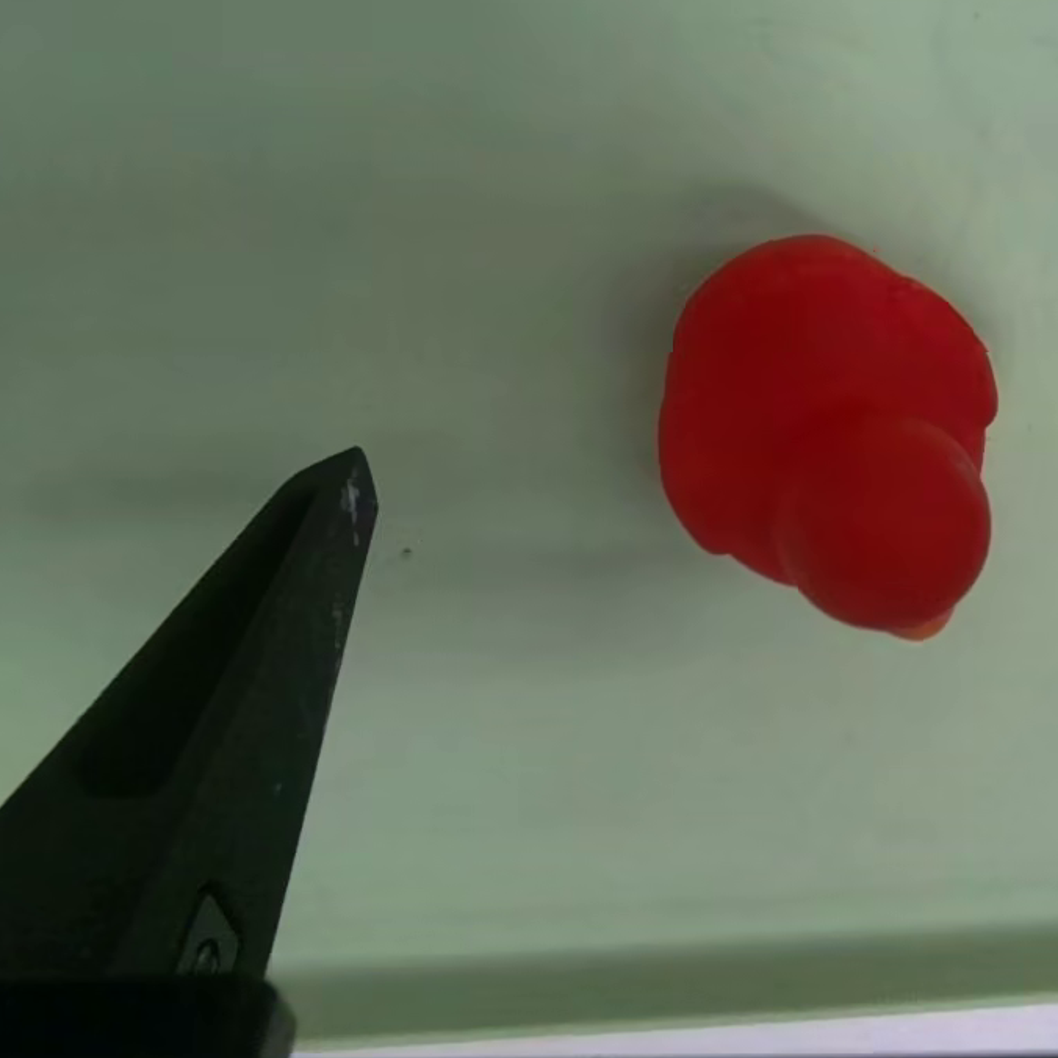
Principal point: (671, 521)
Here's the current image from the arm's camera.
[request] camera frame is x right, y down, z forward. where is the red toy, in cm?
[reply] [2.0, -1.4, 12.5]
